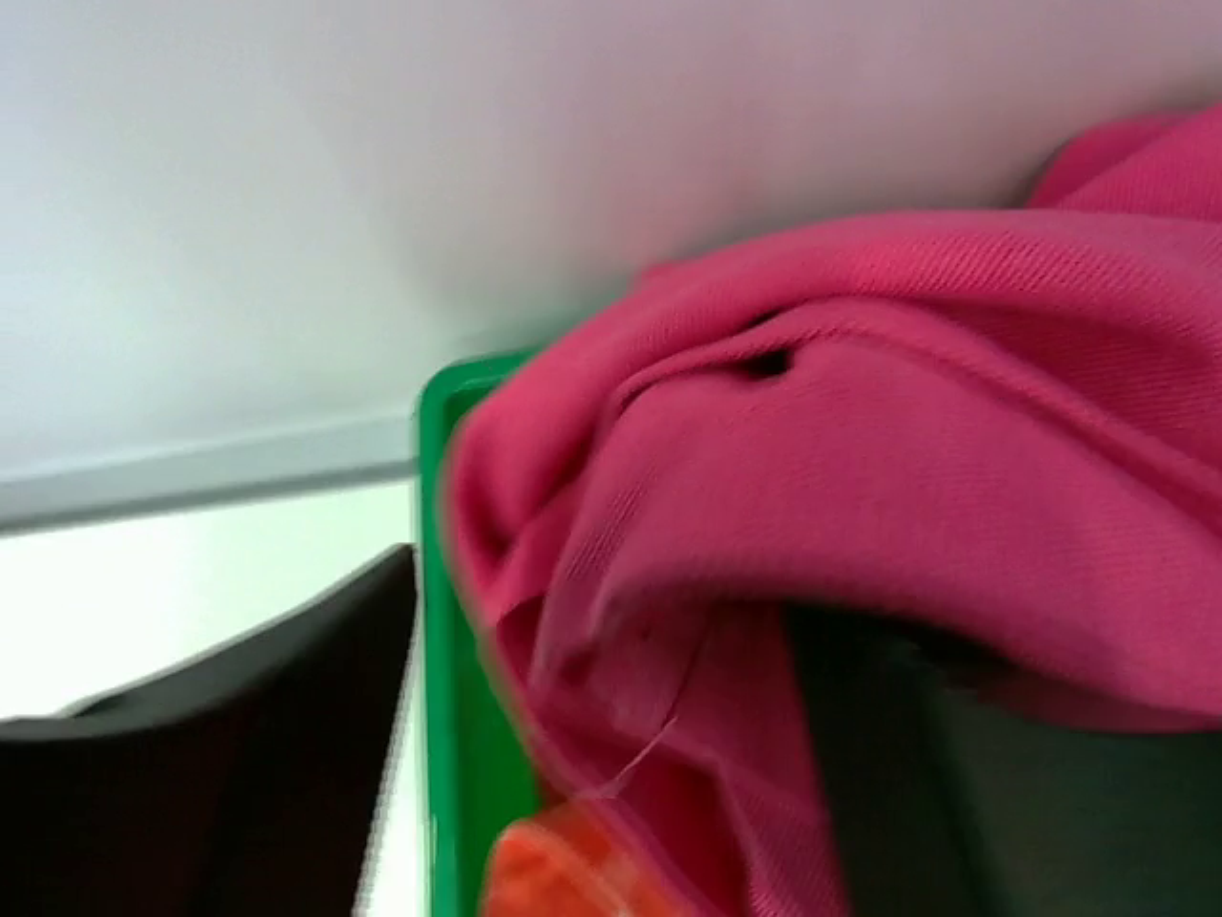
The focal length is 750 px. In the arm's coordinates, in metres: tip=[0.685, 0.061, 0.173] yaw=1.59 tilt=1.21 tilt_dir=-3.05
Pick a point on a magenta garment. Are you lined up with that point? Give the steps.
Magenta garment: pixel (1037, 333)
Going straight down, the gripper lands at: (598, 564)
Offset right in the image ~ 0.085 m
Offset up in the image ~ 0.037 m
Image right, in the arm's axes = (cos(yaw), sin(yaw)) = (cos(1.59), sin(1.59)) = (-0.019, 1.000)
Image up, in the arm's axes = (-sin(yaw), cos(yaw)) = (-1.000, -0.019)
Move = offset right * image right + offset up * image up = 0.085 * (-0.019, 1.000) + 0.037 * (-1.000, -0.019) = (-0.039, 0.084) m
Target = tip + move = (0.685, 0.061) + (-0.039, 0.084) = (0.646, 0.145) m
Length of the move = sqrt((-0.039)**2 + 0.084**2) = 0.093 m
Lined up (within 0.02 m)? 0.093 >= 0.02, so no
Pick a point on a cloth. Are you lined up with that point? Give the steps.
Cloth: pixel (558, 860)
Going straight down, the gripper lands at: (598, 564)
Offset right in the image ~ -0.031 m
Offset up in the image ~ -0.068 m
Image right, in the arm's axes = (cos(yaw), sin(yaw)) = (cos(1.59), sin(1.59)) = (-0.019, 1.000)
Image up, in the arm's axes = (-sin(yaw), cos(yaw)) = (-1.000, -0.019)
Move = offset right * image right + offset up * image up = -0.031 * (-0.019, 1.000) + (-0.068) * (-1.000, -0.019) = (0.069, -0.030) m
Target = tip + move = (0.685, 0.061) + (0.069, -0.030) = (0.754, 0.031) m
Length of the move = sqrt(0.069**2 + (-0.030)**2) = 0.075 m
Lined up (within 0.02 m)? 0.075 >= 0.02, so no
